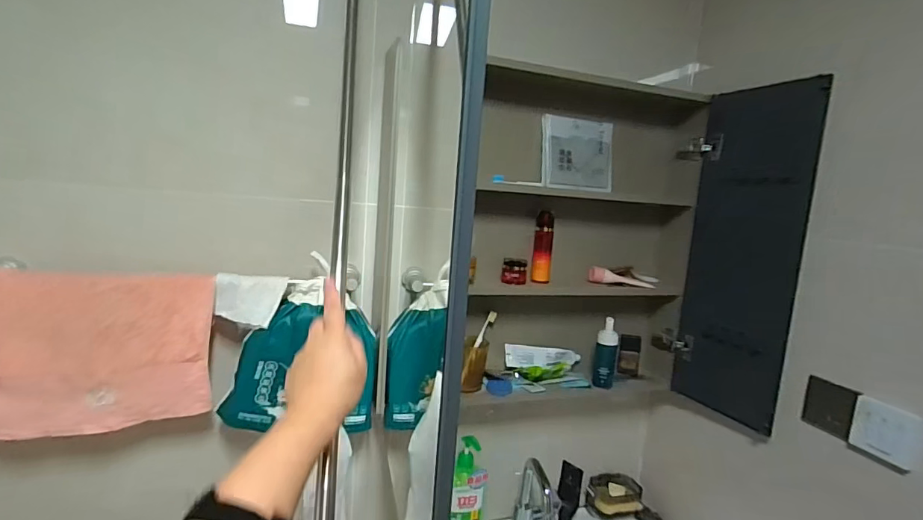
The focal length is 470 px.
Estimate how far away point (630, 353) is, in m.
1.19
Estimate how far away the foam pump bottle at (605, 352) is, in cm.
108.9
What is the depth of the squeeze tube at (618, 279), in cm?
112.6
